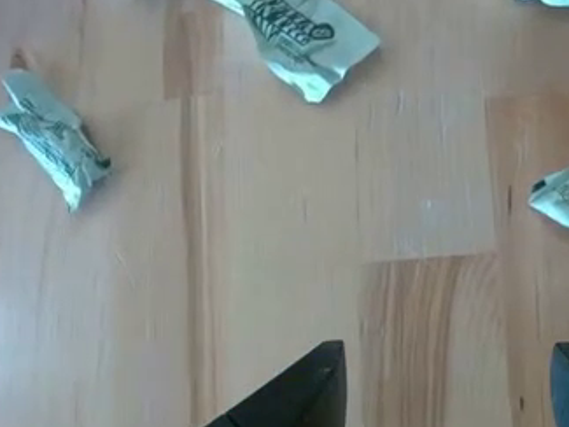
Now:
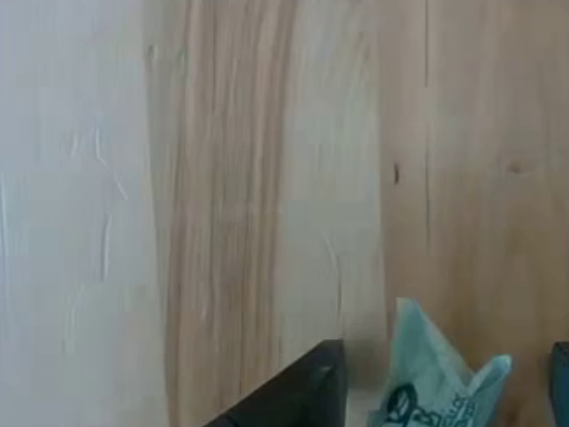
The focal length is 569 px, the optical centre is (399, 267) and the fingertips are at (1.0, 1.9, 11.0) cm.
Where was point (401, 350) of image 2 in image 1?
out of view
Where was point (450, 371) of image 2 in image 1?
out of view
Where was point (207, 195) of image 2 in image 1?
[397, 413]
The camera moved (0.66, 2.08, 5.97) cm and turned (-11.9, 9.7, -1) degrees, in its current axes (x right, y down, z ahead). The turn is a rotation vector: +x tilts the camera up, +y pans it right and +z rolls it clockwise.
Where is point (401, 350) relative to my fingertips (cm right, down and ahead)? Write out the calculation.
In image 1: out of view, so can't triangulate
Depth ~ 10.3 cm
Right of the camera = (x - centre x) * depth / focal length = (401 - 399) * 10.3 / 569 = 0.0 cm
Down from the camera = (y - centre y) * depth / focal length = (350 - 267) * 10.3 / 569 = 1.5 cm
From the fingertips = (right, down, depth) - fingertips = (0.0, 1.5, 10.3) - (1.0, 1.9, 11.0) = (-1.0, -0.4, -0.7) cm
Would closing now pinch that exact spot? yes
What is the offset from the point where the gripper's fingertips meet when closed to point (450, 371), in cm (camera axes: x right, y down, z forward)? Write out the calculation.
In image 1: out of view, so can't triangulate
Depth ~ 10.1 cm
Right of the camera = (x - centre x) * depth / focal length = (450 - 399) * 10.1 / 569 = 0.9 cm
Down from the camera = (y - centre y) * depth / focal length = (371 - 267) * 10.1 / 569 = 1.8 cm
From the fingertips = (right, down, depth) - fingertips = (0.9, 1.8, 10.1) - (1.0, 1.9, 11.0) = (-0.1, -0.1, -0.9) cm
Would closing now pinch that exact spot? yes
